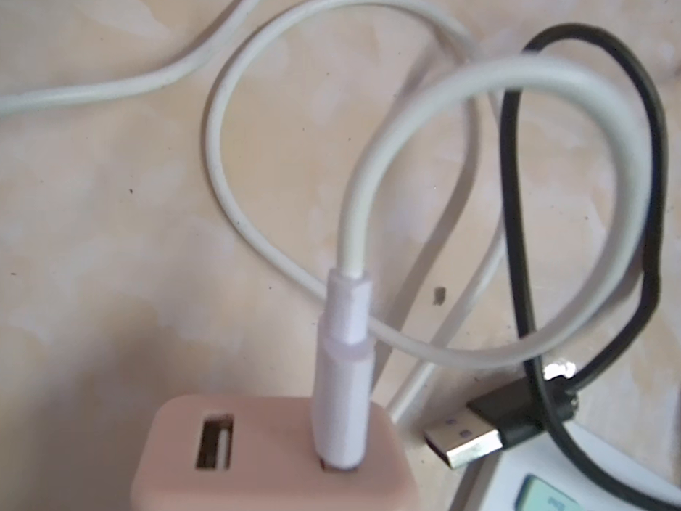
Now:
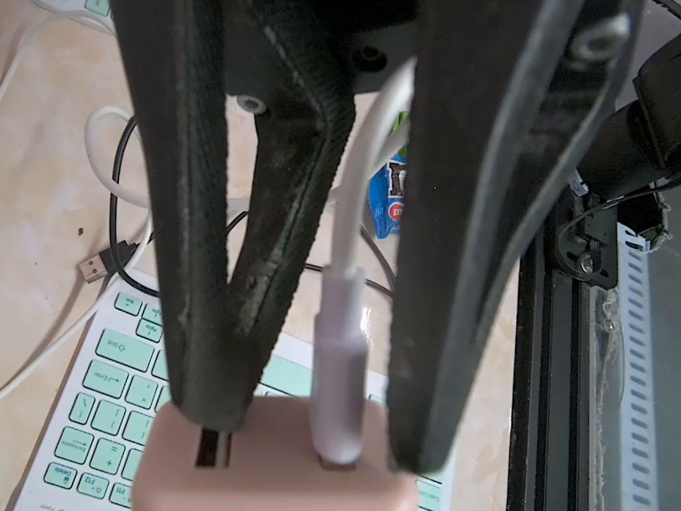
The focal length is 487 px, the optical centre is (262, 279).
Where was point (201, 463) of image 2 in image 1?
moved
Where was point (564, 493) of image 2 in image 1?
out of view
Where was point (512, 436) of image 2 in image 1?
out of view
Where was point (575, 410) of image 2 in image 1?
out of view
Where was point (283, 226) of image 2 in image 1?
moved
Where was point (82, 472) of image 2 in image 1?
out of view
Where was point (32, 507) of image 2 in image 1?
out of view
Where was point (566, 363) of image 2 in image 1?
out of view
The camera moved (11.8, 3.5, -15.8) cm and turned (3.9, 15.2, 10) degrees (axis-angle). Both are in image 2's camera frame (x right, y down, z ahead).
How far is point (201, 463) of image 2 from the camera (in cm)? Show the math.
Match in image 1: it moved, so can't triangulate
Depth ≈ 7.0 cm
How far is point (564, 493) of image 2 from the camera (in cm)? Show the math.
Match in image 1: out of view, so can't triangulate
Depth ≈ 35.4 cm
